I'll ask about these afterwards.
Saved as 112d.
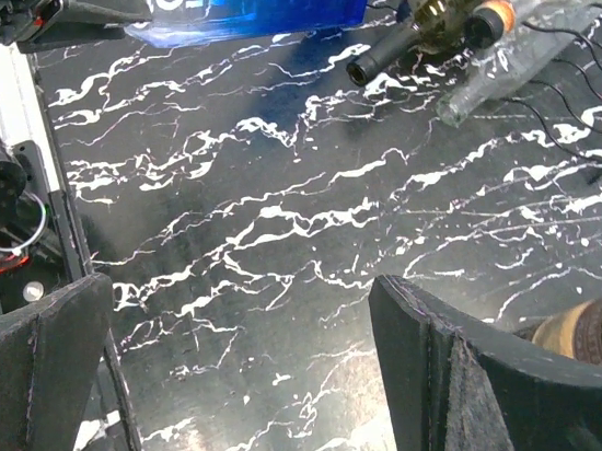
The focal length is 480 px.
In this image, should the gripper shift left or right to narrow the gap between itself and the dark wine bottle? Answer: right
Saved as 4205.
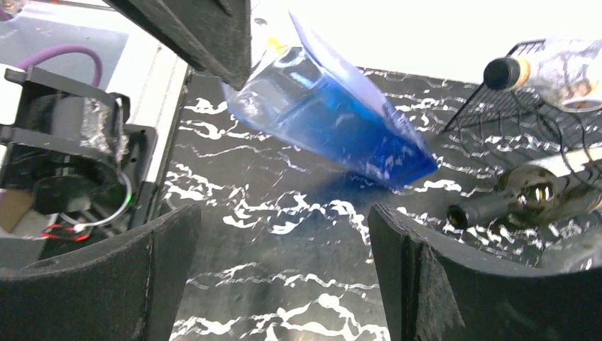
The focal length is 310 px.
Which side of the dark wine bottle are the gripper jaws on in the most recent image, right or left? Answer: left
